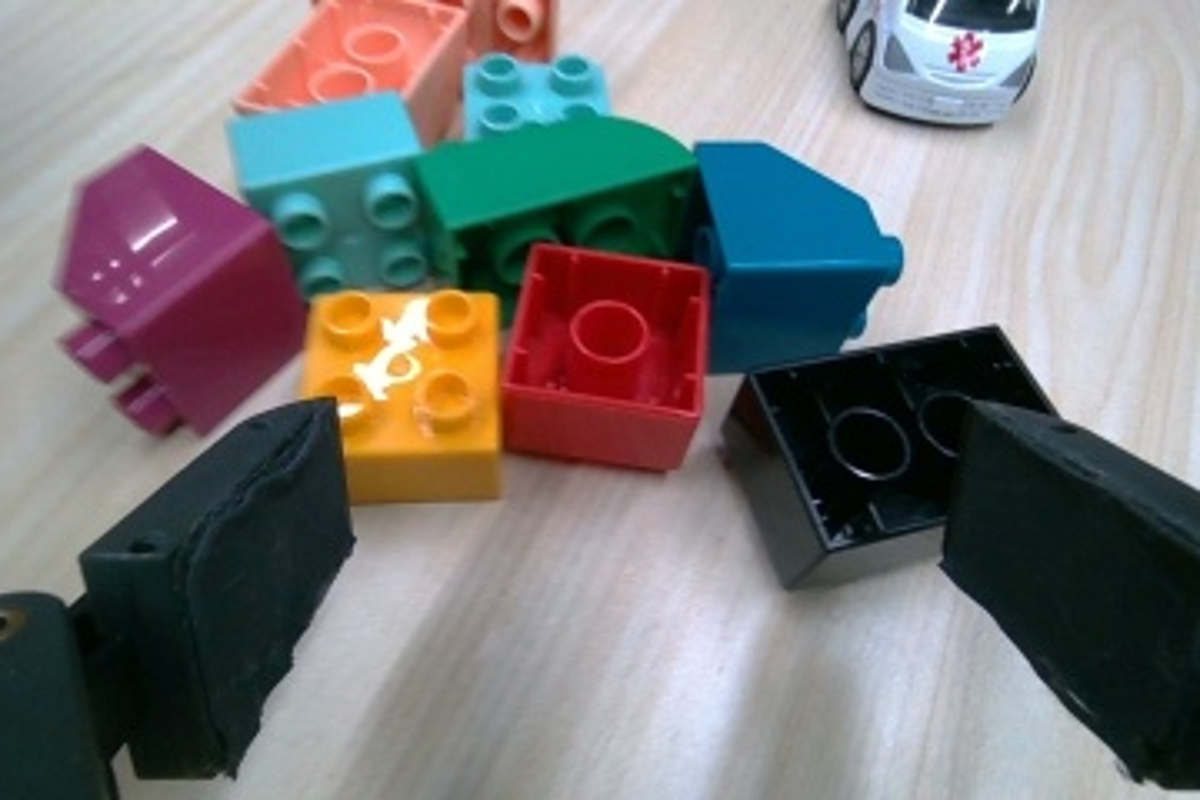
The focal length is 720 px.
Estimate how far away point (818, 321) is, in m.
0.134
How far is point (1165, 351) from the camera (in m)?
0.156
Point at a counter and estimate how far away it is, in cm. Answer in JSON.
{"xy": [575, 665], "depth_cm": 11.5}
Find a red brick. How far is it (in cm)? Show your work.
Pixel: (611, 378)
Opposite edges: (594, 460), (621, 256)
Size in pixels = √((621 − 594)² + (460 − 256)²) = 206 px
True size ≈ 3.7 cm
Depth = focal length × true size ÷ size in pixels = 720 × 3.7 ÷ 206 = 12.9 cm
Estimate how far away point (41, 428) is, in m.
0.129
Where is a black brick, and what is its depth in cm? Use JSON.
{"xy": [861, 441], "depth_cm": 12.2}
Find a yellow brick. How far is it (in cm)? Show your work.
Pixel: (408, 391)
Opposite edges: (398, 293), (403, 500)
Size in pixels = √((403 − 398)² + (500 − 293)²) = 207 px
True size ≈ 3.6 cm
Depth = focal length × true size ÷ size in pixels = 720 × 3.6 ÷ 207 = 12.5 cm
